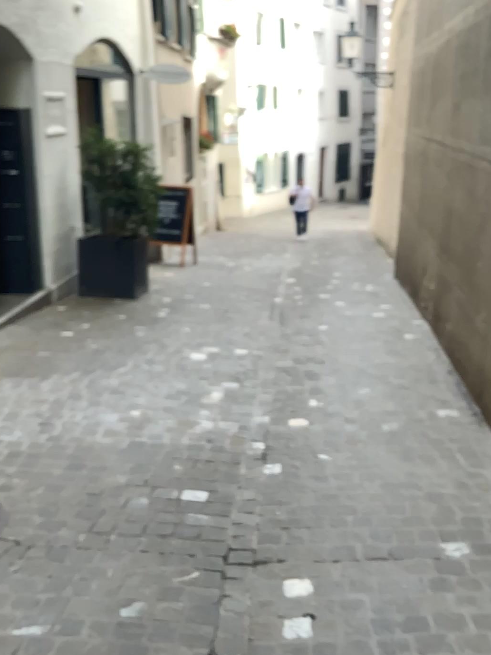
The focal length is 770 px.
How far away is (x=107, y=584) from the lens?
266cm

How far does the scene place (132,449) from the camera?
3.80 meters

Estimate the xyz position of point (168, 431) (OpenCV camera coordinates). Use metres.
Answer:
(-0.40, 0.54, 4.05)

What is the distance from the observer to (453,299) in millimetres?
4842

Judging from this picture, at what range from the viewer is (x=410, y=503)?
3214mm

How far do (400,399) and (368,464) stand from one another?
97 centimetres

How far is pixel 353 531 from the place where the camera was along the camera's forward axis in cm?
301

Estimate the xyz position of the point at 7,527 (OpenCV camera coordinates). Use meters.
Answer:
(-0.92, 0.77, 3.06)

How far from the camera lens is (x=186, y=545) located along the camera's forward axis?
2936mm

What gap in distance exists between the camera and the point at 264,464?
367cm

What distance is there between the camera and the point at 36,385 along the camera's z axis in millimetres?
4673

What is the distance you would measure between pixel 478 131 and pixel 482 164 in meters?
0.20

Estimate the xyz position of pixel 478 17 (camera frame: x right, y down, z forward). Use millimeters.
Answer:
(1324, -1758, 4236)

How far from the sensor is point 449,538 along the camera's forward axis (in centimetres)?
291
